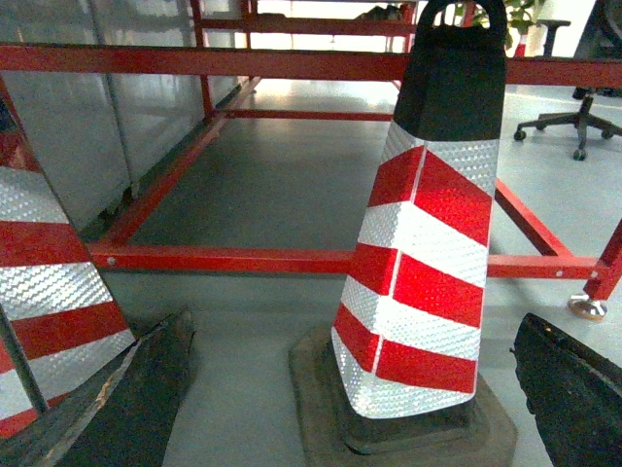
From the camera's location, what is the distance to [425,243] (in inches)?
19.05

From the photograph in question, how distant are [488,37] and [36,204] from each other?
0.564 meters

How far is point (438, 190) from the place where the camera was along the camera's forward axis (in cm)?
45.7

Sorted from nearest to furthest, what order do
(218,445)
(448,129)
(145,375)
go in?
(145,375), (448,129), (218,445)

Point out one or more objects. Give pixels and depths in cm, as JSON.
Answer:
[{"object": "red-and-white striped cone", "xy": [418, 253], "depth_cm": 48.9}]

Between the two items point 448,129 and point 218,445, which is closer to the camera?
point 448,129

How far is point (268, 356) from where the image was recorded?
0.816 metres

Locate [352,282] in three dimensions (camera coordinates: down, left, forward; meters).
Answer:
(0.064, -0.052, 0.633)

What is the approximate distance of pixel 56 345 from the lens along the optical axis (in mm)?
520

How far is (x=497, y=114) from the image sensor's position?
0.436 meters

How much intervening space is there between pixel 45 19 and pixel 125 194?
542 millimetres

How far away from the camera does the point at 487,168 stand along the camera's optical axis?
1.505 feet

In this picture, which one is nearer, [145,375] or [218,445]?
[145,375]

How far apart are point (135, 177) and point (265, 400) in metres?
0.928

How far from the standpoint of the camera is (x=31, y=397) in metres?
0.487

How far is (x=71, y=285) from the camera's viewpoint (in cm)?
53.8

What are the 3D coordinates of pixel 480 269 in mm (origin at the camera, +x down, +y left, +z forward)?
(35, -213, 520)

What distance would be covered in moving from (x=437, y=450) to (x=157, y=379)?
2.176 ft
